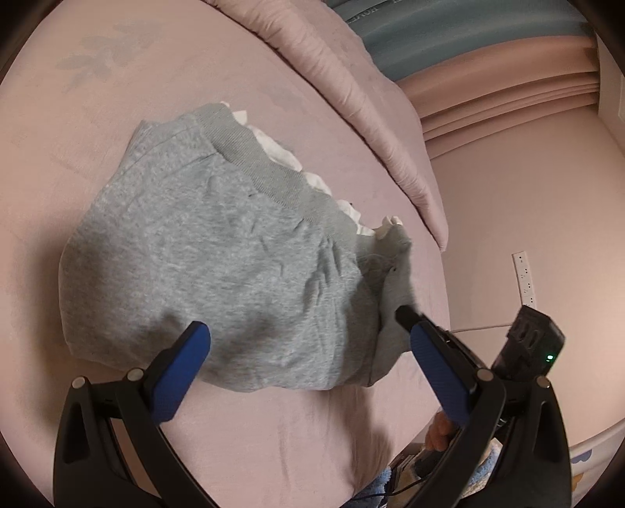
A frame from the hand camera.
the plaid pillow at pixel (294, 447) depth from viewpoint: Not found
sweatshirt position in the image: (219, 274)
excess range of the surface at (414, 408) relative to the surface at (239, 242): 25 centimetres
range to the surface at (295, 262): 20 centimetres
